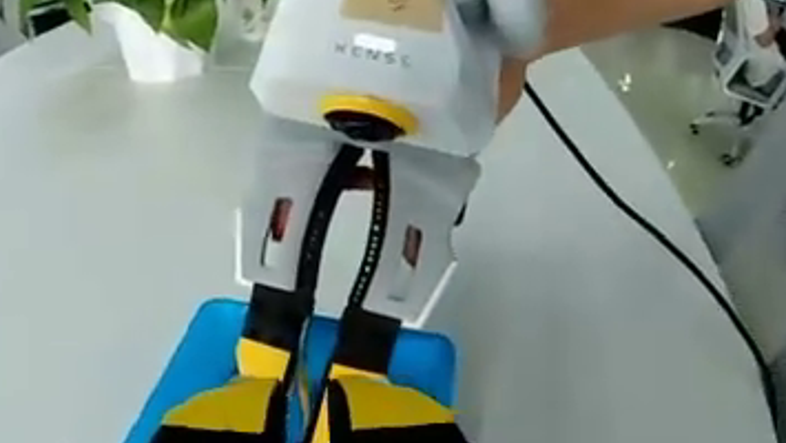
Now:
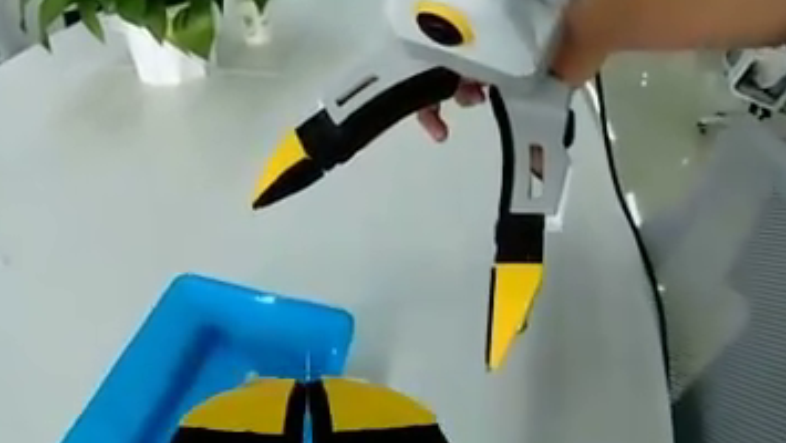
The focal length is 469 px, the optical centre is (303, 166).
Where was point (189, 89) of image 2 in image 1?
[183, 87]
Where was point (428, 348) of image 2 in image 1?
[514, 367]
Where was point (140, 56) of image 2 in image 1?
[131, 50]
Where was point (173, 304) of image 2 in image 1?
[201, 334]
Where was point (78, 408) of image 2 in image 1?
out of view
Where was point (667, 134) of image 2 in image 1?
[658, 137]
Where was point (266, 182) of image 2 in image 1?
moved
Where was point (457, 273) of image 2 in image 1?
[527, 277]
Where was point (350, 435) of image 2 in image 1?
on the gripper
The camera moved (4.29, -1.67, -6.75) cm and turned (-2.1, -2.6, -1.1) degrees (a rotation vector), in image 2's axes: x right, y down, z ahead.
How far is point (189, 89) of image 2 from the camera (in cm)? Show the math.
Same point in image 1: (183, 87)
Lens distortion: small
With the camera's turn undone = (183, 87) rotated by (2.1, 2.6, 1.1) degrees = (206, 68)
Shift in y = 68 - 89 = -21 px
Pixels from centre = 68 - 166 = -98 px
Depth = (focal length × move down - pixels from centre × move ahead) / shift = (469 × (-1.67) - (-98) × (-6.75)) / (-21) = (-783.23 - 661.5) / (-21) = -1444.73 / (-21) = 68.8 cm
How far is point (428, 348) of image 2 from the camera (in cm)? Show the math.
Same point in image 1: (514, 367)
Lens distortion: too large to triangulate
Depth ≈ 29.4 cm
